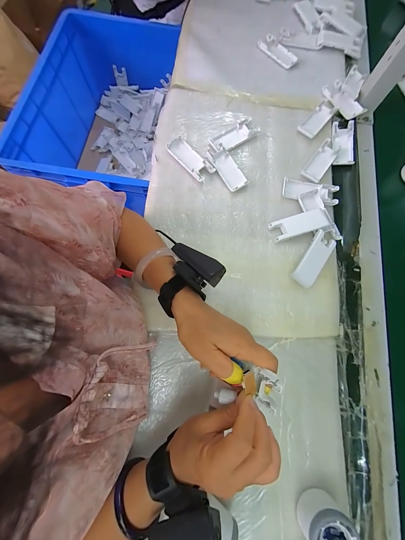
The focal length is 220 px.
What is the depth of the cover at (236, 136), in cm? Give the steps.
Endpoints: (208, 147), (251, 121)
True size ≈ 10.3 cm
Apparent size = √((251 - 208)² + (147 - 121)²) = 50 px
Distance = focal length · true size / apparent size = 220 · 10.3 / 50 = 45.3 cm
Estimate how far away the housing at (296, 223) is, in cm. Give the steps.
Endpoints: (269, 229), (327, 212)
True size ≈ 11.0 cm
Apparent size = √((327 - 269)² + (229 - 212)²) = 60 px
Distance = focal length · true size / apparent size = 220 · 11.0 / 60 = 40.3 cm
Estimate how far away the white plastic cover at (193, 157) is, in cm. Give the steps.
Endpoints: (167, 144), (204, 180)
True size ≈ 10.2 cm
Apparent size = √((204 - 167)² + (180 - 144)²) = 52 px
Distance = focal length · true size / apparent size = 220 · 10.2 / 52 = 43.2 cm
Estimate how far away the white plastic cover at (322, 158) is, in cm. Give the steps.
Endpoints: (330, 140), (304, 177)
True size ≈ 9.3 cm
Apparent size = √((330 - 304)² + (177 - 140)²) = 45 px
Distance = focal length · true size / apparent size = 220 · 9.3 / 45 = 45.5 cm
